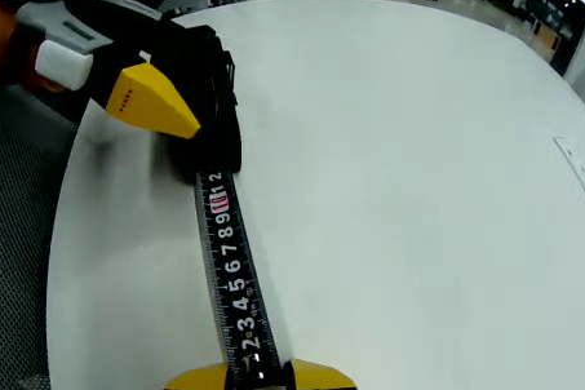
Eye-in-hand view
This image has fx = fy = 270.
Does the width of the tape measure exceed 1 centimeter? Yes or no?
yes

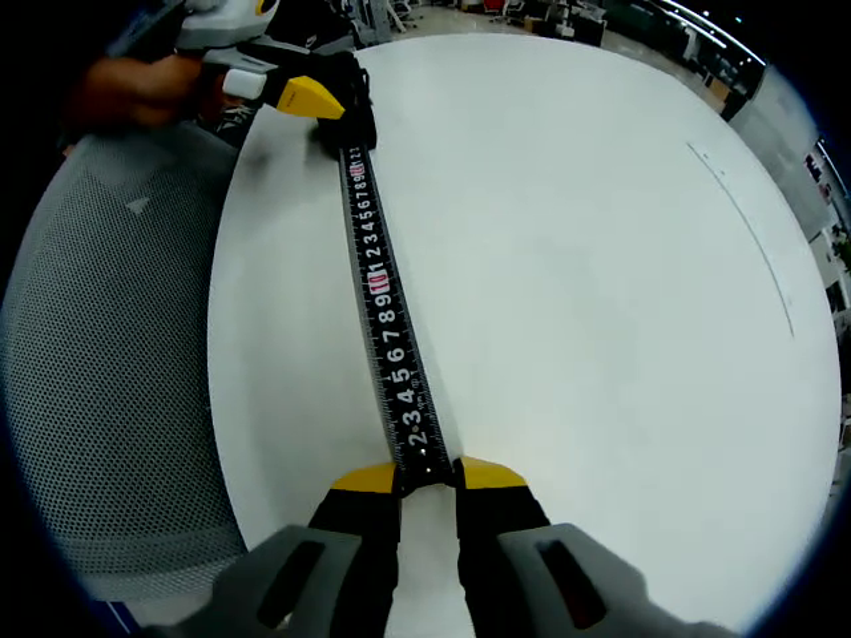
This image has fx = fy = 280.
Does the width of the black tape measure exceed 4.9 centimeters? Yes or no?
no

